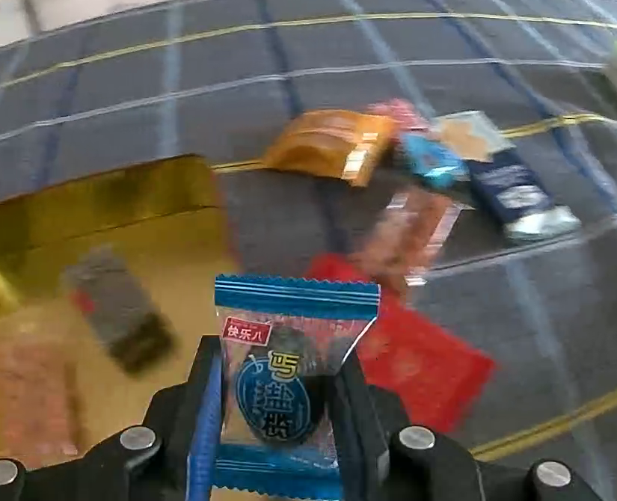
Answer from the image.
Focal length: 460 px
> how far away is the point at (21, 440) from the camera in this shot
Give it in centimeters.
It's about 18.1 centimeters away.
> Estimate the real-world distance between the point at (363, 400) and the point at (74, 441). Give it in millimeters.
It comes to 176 millimeters.
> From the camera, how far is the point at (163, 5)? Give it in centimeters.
Looks like 50.4 centimeters.
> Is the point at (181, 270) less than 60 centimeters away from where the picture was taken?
yes
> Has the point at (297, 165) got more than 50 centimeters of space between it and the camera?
no
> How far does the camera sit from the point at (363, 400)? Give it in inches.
3.6 inches, roughly.
